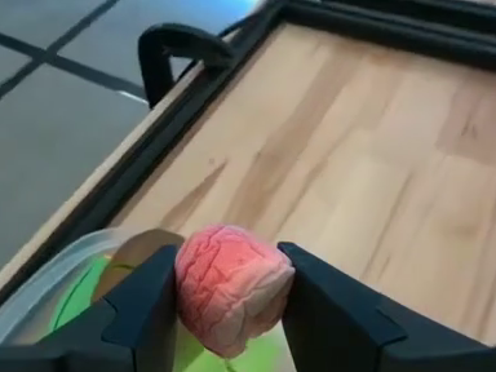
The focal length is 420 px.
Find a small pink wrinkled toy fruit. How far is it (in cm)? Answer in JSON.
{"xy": [233, 270], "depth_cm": 8.5}
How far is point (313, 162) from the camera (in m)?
0.326
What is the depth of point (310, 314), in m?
0.081
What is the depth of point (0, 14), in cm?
219.6
